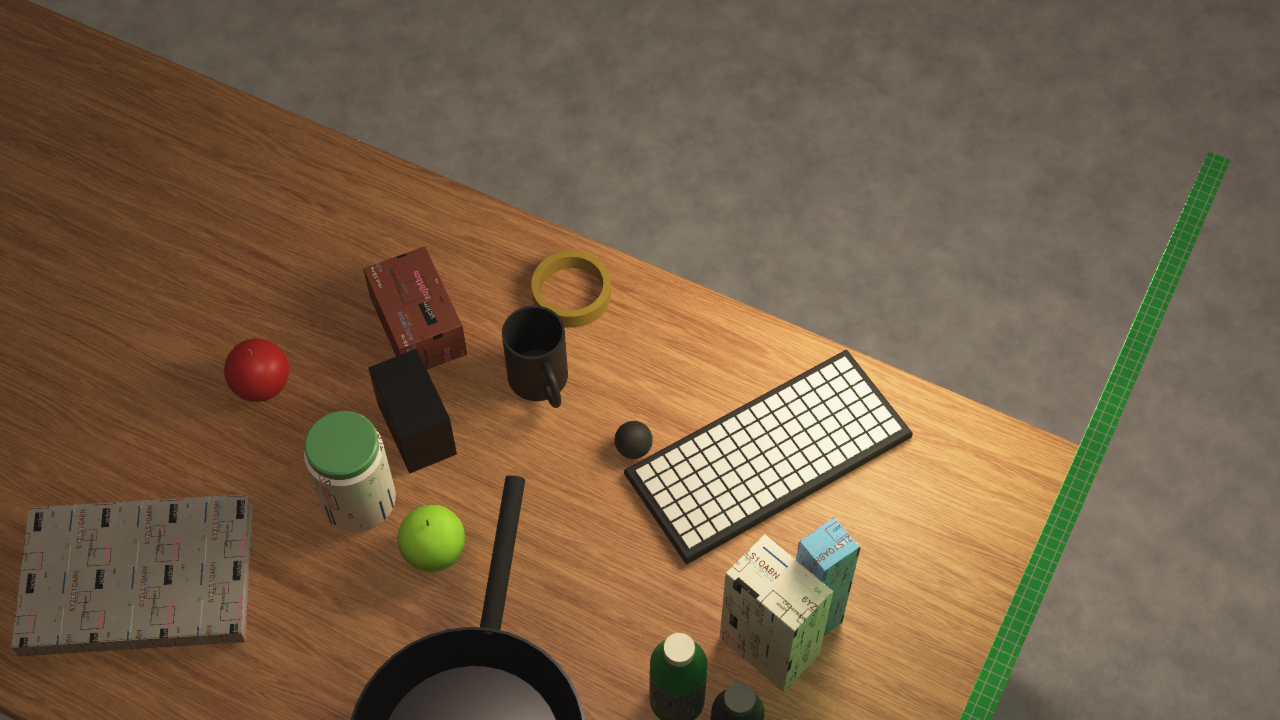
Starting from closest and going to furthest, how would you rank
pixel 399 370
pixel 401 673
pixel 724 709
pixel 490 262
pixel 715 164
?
pixel 724 709
pixel 401 673
pixel 399 370
pixel 490 262
pixel 715 164

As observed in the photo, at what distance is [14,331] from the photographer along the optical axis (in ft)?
6.778

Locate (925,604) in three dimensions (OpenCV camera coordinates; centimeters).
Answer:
(30.5, 26.2, 188.2)

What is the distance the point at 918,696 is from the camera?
1.829 metres

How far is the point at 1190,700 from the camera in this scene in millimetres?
2529

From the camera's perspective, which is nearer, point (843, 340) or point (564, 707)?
point (564, 707)

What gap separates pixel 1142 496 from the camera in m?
2.699

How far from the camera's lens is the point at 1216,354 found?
2831 millimetres

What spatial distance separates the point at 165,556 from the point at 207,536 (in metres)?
0.048

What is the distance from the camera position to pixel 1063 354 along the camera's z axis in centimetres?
283.2

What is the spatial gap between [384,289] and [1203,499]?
1.373m

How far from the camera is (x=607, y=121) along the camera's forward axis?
10.116 ft

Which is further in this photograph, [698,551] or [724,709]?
[698,551]

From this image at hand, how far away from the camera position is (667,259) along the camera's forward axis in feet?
9.615

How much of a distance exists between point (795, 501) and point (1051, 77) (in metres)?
1.473

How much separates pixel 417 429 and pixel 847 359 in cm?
50.1

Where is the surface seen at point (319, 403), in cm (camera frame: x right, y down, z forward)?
(-36.7, 5.0, 201.4)
